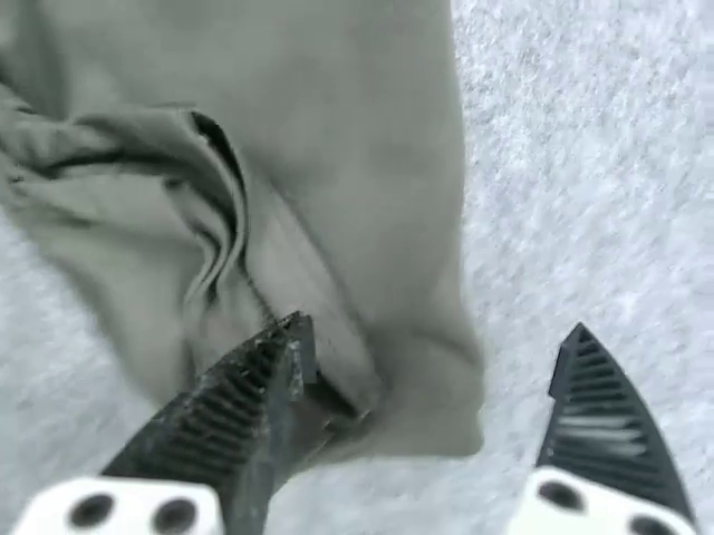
Query: What is the Euclidean distance between point (446, 414) and point (327, 324)?
A: 6.6 cm
B: 13.7 cm
C: 3.2 cm
Result: A
Query: So how much further back is point (446, 414) than point (273, 255), then?
A: 2.4 cm
B: 3.8 cm
Result: B
Query: Find the depth of point (238, 229).
A: 10.5 cm
B: 6.9 cm
C: 15.9 cm
Result: C
Query: So how much further back is point (460, 435) than point (25, 353), then?
A: 4.6 cm
B: 7.4 cm
Result: A
